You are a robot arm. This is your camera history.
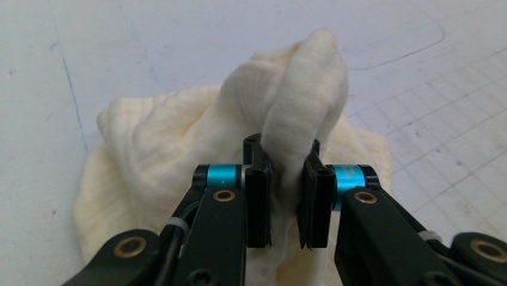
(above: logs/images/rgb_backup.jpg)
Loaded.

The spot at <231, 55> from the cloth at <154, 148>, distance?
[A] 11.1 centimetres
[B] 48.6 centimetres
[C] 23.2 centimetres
A
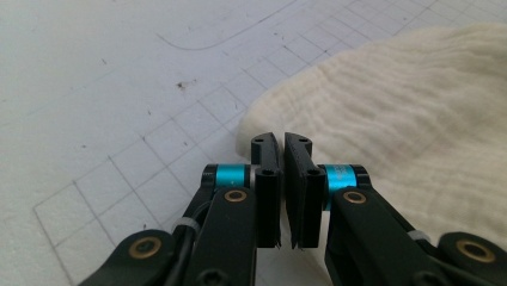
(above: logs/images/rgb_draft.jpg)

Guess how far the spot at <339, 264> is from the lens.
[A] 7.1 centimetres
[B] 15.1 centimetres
A
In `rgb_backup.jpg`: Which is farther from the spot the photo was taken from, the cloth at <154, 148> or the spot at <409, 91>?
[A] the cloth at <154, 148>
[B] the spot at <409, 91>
B
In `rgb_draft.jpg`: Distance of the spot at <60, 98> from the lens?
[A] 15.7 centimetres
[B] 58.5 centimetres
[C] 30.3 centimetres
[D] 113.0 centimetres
A
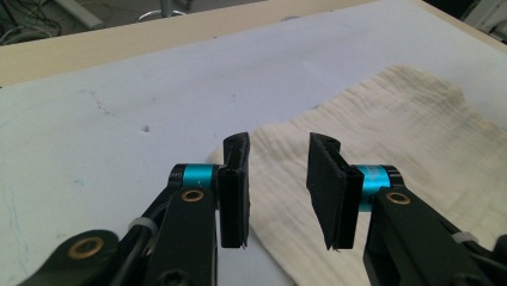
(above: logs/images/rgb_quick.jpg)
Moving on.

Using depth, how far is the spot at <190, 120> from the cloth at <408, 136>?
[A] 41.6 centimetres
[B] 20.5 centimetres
B
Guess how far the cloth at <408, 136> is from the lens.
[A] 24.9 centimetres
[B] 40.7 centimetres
A
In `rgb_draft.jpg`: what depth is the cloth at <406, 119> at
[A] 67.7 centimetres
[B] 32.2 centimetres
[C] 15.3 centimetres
C
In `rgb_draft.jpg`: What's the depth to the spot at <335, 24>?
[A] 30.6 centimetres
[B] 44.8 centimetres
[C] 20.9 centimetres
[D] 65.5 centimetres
C
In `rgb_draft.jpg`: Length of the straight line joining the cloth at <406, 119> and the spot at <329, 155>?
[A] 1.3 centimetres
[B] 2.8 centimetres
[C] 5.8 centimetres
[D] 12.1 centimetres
C
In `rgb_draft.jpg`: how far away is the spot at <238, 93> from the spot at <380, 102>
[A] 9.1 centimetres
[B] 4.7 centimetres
A
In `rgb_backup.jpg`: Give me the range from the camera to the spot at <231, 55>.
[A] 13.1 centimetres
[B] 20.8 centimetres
B
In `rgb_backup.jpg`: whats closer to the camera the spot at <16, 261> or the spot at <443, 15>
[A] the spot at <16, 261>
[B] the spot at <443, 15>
A
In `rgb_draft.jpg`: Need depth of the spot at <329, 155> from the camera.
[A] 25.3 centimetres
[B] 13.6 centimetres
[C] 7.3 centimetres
B
